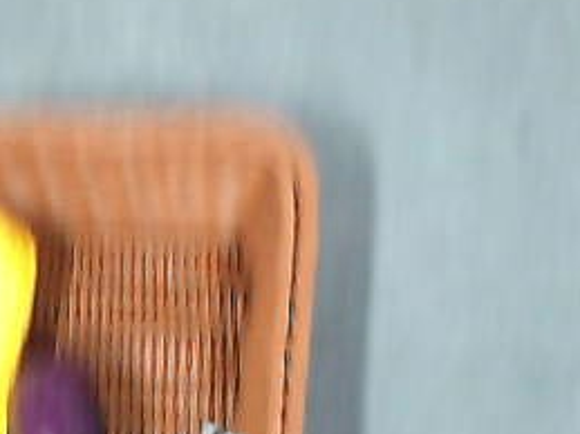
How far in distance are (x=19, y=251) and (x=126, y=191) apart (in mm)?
54

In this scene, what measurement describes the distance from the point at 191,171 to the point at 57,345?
99 mm

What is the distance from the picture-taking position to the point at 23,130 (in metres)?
0.422

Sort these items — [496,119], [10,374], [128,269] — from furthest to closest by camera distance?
[496,119], [128,269], [10,374]

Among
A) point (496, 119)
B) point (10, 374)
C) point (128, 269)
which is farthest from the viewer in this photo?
point (496, 119)

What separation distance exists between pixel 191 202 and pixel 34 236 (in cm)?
7.7

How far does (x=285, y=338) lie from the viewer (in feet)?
1.285

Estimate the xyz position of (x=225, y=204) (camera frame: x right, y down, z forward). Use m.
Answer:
(-0.028, -0.005, 0.442)

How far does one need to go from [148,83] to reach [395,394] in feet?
0.648

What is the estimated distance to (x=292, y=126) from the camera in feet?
1.608

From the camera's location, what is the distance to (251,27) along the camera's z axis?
514mm

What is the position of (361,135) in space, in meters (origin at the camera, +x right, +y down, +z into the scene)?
(0.034, -0.039, 0.485)

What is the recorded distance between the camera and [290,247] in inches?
15.87

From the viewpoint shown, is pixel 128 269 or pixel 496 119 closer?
pixel 128 269

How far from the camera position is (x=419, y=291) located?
45.2 centimetres

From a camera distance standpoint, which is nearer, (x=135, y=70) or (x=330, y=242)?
(x=330, y=242)

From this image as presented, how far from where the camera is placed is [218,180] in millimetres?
431

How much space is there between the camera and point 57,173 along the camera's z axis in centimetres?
43.3

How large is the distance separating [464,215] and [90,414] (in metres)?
0.191

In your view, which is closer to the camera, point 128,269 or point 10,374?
point 10,374

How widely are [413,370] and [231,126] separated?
13.1 cm

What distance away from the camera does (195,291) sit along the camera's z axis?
446 millimetres

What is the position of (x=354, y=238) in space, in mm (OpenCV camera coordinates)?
(30, 10, 465)
